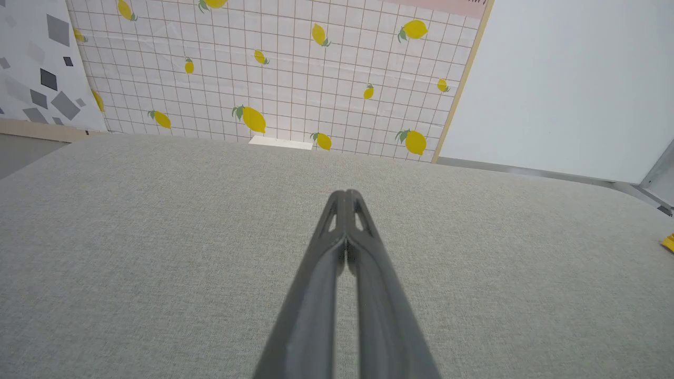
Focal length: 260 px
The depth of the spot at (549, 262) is ten inches.
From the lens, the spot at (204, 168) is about thirteen inches away.
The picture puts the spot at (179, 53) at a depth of thirty-two inches.
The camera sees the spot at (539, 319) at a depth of eight inches.
